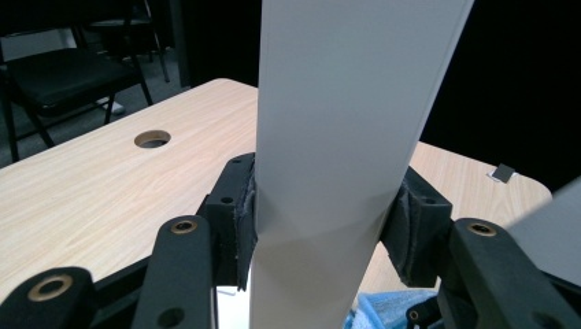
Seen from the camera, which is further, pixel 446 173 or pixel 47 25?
pixel 47 25

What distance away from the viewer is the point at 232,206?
7.3cm

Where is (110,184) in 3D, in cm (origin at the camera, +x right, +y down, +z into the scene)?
(-21.0, 2.4, 34.7)

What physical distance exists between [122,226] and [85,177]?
10.4 centimetres

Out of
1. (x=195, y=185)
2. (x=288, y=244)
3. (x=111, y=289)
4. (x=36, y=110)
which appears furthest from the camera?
(x=36, y=110)

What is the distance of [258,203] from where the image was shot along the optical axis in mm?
89

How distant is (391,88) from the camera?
6.8 centimetres

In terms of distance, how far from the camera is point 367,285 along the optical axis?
269 millimetres

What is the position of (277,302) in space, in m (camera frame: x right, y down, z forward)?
(-0.005, 0.056, 0.119)

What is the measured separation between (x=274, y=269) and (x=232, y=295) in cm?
16.7

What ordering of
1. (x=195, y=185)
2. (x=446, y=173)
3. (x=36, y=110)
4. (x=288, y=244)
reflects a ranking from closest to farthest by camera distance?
(x=288, y=244) → (x=195, y=185) → (x=446, y=173) → (x=36, y=110)

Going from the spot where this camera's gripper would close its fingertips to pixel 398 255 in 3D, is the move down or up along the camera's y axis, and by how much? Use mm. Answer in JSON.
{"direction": "down", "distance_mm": 19}

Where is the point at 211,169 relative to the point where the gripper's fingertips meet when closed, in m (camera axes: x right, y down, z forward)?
(-0.110, 0.000, 0.271)

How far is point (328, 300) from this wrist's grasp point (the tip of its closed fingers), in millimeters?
47

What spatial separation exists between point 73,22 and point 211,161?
102.5 centimetres

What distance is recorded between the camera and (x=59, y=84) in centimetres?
100.4

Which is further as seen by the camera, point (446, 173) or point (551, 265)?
point (446, 173)

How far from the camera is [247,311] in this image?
0.767 feet

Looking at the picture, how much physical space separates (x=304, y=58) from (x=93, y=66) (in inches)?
54.18

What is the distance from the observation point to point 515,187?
0.405 m

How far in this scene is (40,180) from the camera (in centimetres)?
34.4

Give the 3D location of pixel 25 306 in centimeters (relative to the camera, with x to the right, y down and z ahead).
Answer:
(-4.4, 2.4, 4.9)

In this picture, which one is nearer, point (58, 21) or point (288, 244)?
point (288, 244)

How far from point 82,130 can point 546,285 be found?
5.976 feet

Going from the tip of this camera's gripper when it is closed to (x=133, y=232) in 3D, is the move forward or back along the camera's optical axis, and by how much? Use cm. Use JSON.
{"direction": "forward", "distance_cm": 18.2}

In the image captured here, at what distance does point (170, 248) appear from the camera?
0.062 meters

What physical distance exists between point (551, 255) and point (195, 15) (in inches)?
61.58
